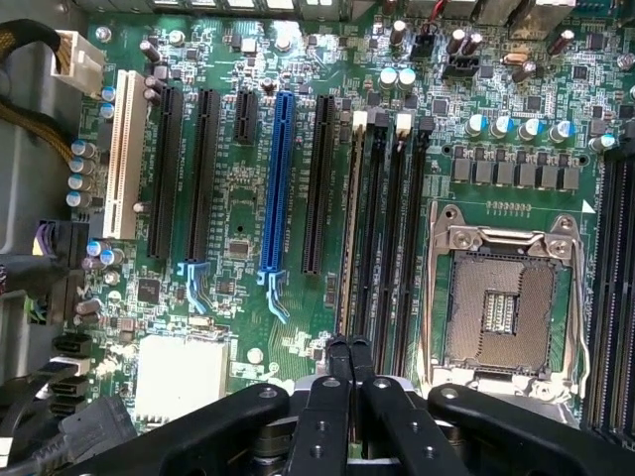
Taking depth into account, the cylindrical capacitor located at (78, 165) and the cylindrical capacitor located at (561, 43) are 24.8cm apart.
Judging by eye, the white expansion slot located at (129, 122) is 19.5cm from the camera.
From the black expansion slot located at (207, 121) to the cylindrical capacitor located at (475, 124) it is 13.2cm.
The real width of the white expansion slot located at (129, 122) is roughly 1.4cm.
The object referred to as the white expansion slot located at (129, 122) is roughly 8.4cm long.
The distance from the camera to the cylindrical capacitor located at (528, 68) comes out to 18.2cm.
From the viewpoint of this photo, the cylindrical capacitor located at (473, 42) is 18.4cm away.
